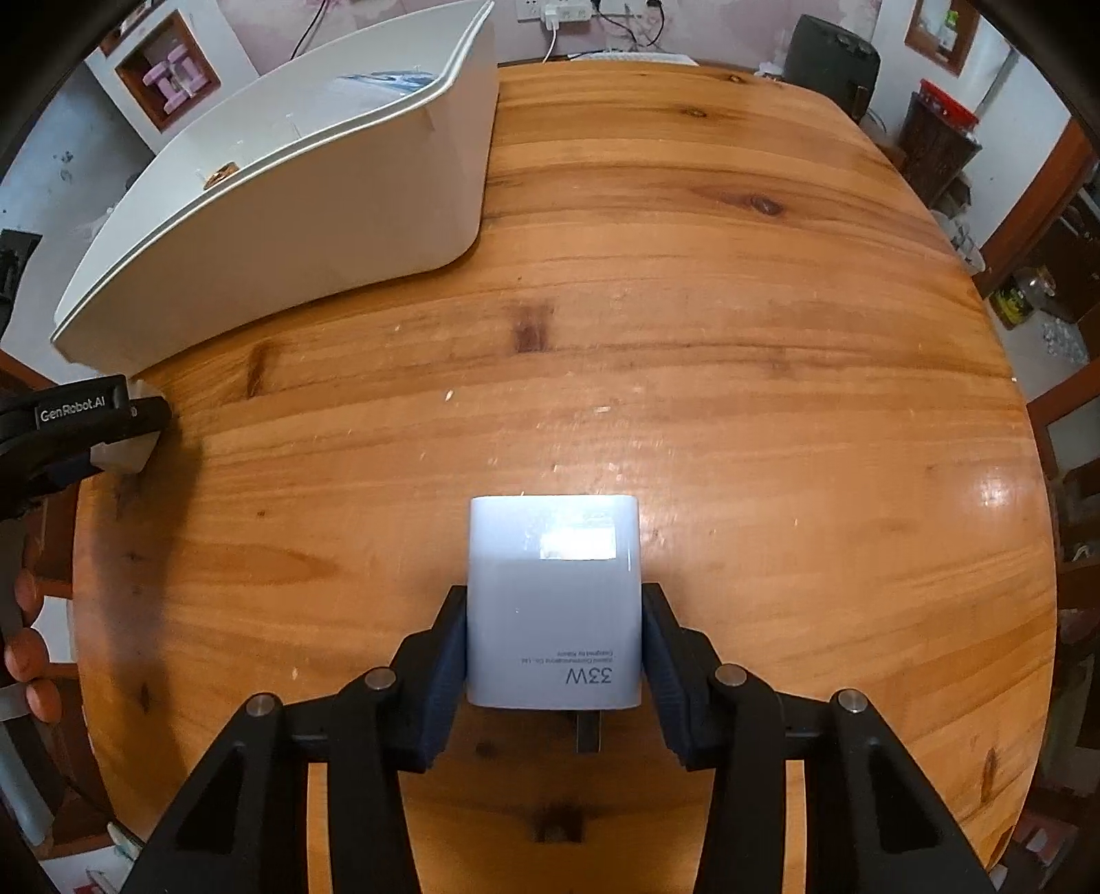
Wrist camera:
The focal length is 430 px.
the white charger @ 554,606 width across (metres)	0.04
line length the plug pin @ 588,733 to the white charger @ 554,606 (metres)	0.04
